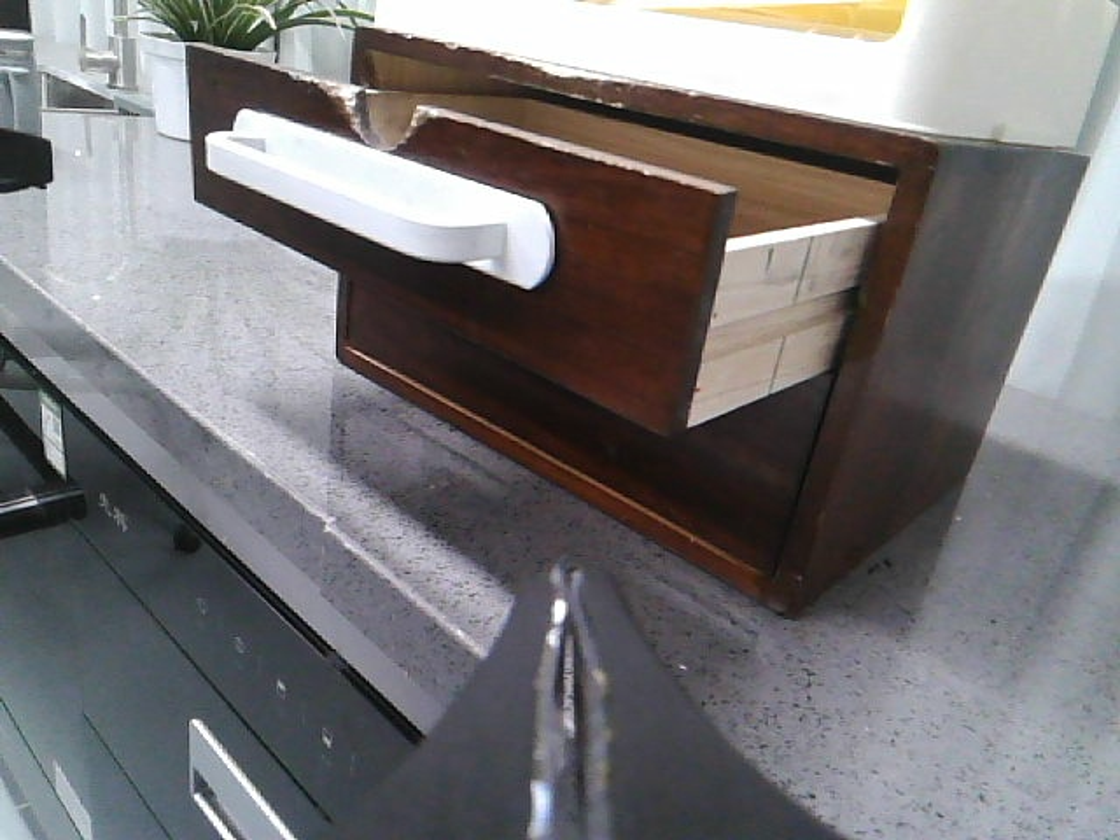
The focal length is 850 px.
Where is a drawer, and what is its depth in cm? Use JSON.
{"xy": [690, 296], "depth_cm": 26.4}
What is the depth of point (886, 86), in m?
0.322
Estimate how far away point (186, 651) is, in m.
0.571
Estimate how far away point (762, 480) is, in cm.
37.9
